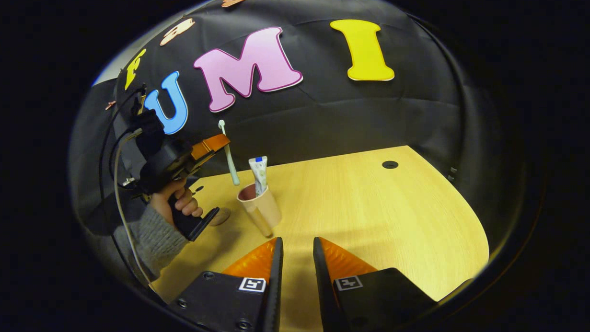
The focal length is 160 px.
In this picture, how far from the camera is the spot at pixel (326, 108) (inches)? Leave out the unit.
18.5
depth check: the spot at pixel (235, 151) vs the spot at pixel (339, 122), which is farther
spot at pixel (235, 151)
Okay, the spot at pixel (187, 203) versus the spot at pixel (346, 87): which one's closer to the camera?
spot at pixel (187, 203)
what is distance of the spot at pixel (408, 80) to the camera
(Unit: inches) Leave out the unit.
13.6
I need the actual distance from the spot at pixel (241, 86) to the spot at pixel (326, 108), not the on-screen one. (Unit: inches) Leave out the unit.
12.0
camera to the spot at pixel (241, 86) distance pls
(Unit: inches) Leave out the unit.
17.4
